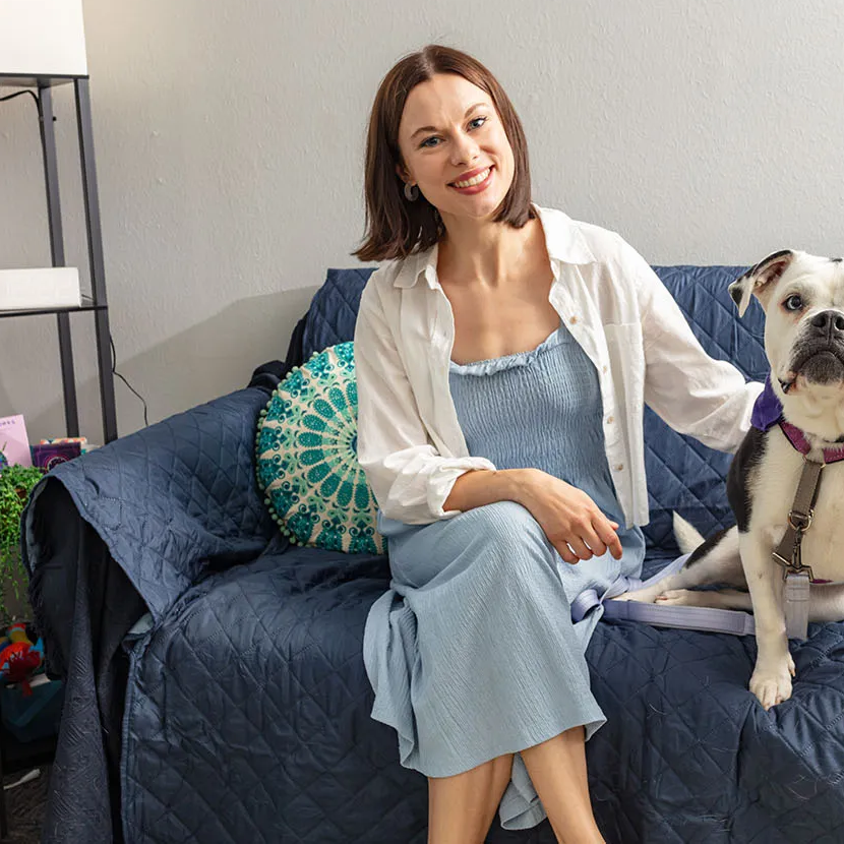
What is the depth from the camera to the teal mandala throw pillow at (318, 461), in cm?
202.3
